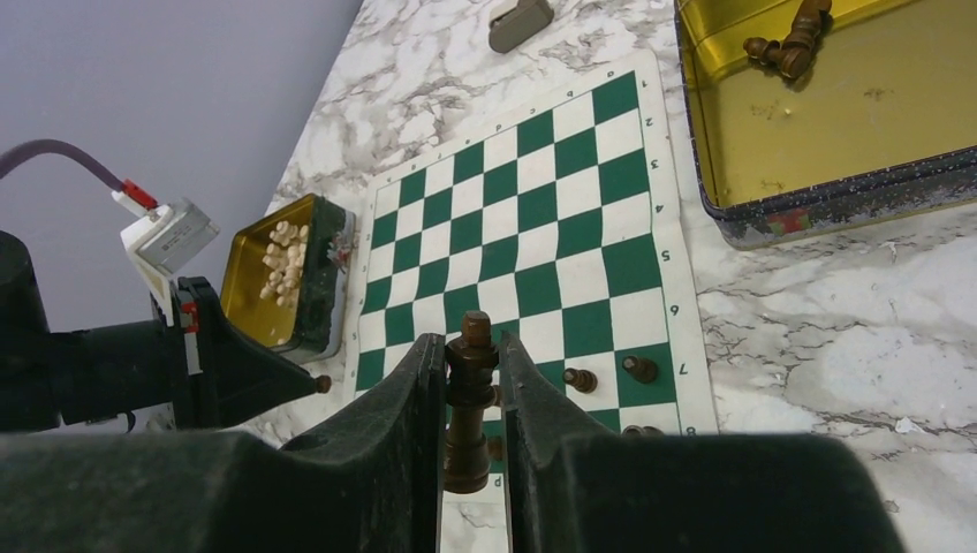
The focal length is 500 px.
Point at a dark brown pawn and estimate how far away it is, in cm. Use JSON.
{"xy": [640, 368], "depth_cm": 30.1}
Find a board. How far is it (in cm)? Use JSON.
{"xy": [520, 229], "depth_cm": 41.2}
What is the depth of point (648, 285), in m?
0.330
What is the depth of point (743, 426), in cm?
27.2
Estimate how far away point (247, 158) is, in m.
0.732
